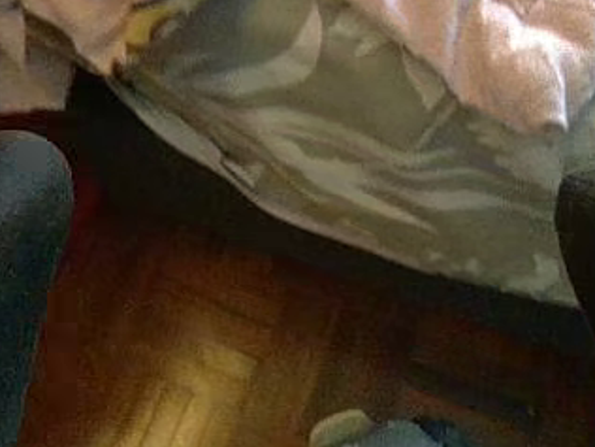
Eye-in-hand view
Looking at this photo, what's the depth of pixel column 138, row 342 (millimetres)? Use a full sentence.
The estimated depth of pixel column 138, row 342 from the camera is 719 millimetres.
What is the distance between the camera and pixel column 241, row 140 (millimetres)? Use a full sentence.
The z-distance from the camera to pixel column 241, row 140 is 452 millimetres.
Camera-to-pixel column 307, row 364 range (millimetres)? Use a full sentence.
The range from the camera to pixel column 307, row 364 is 706 millimetres.
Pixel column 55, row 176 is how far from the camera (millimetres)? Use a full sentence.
Measured from the camera, pixel column 55, row 176 is 95 millimetres away.
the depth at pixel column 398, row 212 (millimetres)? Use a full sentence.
The depth at pixel column 398, row 212 is 450 millimetres.
